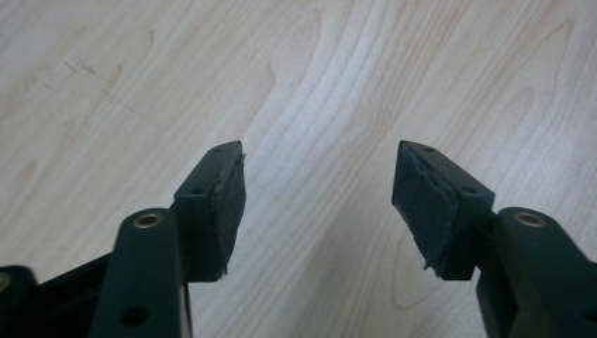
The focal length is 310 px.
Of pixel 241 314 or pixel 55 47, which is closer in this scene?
pixel 241 314

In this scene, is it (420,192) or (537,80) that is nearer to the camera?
(420,192)

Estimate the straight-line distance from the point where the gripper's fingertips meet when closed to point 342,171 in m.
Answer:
0.04

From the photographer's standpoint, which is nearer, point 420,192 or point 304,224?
point 420,192

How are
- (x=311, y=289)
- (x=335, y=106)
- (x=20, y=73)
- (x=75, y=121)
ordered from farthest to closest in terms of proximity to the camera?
1. (x=20, y=73)
2. (x=75, y=121)
3. (x=335, y=106)
4. (x=311, y=289)

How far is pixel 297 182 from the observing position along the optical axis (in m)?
0.15

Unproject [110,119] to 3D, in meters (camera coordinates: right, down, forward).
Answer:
(-0.118, -0.031, 0.191)

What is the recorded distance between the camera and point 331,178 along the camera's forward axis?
6.00 inches

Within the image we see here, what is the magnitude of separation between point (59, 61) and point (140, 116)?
93 millimetres

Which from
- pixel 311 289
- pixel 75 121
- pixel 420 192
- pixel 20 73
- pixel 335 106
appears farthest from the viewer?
pixel 20 73

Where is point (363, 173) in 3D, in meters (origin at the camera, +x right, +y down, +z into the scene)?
(0.033, 0.003, 0.150)

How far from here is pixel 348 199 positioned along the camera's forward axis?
0.15m

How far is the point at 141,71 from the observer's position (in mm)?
201

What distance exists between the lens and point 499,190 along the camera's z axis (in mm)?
138

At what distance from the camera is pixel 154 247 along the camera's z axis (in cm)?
6.4

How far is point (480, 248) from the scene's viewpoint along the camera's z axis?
74 millimetres

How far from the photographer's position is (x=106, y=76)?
0.674 feet

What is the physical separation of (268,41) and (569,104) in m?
0.16

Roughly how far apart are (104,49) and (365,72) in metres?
0.18

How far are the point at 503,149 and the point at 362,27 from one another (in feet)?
0.34

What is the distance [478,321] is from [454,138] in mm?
81

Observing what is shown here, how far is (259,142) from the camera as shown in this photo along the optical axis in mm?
166

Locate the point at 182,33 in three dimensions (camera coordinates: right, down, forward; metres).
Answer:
(-0.078, -0.093, 0.207)

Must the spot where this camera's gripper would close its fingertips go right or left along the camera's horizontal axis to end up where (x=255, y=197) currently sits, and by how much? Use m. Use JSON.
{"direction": "left", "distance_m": 0.032}

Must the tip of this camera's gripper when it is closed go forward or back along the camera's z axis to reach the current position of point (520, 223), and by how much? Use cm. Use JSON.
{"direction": "back", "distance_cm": 4.5}

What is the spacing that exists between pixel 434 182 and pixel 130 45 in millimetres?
221

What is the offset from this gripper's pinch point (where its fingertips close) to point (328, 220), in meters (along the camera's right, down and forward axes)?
(0.004, 0.018, 0.032)
